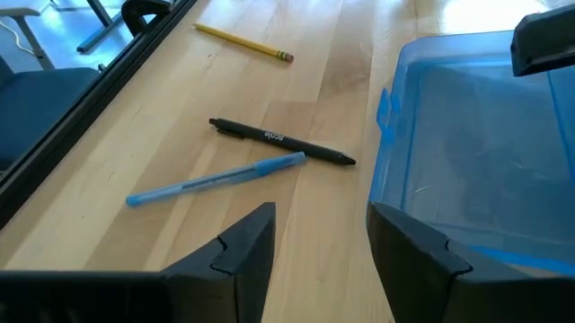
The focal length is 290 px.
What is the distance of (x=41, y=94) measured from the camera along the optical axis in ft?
3.36

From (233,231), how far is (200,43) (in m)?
0.37

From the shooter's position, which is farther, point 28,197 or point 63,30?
point 63,30

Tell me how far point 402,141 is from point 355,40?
0.528ft

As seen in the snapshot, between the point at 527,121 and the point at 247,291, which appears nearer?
the point at 247,291

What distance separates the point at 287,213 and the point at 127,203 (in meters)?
0.14

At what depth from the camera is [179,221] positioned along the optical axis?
0.730ft

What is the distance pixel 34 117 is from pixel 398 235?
4.063ft

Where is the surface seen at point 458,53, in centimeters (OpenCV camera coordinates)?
(17.2, -11.3, 29.3)

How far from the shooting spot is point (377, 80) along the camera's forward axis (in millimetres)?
290

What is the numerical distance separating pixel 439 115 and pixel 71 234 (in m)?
0.32

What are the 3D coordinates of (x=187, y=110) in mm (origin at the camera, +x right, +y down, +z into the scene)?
(-108, -56, 305)

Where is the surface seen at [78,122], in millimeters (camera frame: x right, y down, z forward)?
(-223, -44, 304)

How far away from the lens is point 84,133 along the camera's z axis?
30.6 cm

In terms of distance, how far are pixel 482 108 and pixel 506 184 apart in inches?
3.10

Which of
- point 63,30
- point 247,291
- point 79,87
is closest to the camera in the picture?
point 247,291

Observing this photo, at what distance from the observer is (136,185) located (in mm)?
252

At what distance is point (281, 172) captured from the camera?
0.24m

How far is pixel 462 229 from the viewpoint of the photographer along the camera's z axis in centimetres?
18.5

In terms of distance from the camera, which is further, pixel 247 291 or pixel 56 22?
pixel 56 22

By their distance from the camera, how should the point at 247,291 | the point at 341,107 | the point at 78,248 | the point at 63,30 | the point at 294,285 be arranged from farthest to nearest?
the point at 63,30 > the point at 341,107 > the point at 78,248 > the point at 294,285 > the point at 247,291

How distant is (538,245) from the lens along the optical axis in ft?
0.56

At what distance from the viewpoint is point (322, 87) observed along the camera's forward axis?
296 mm
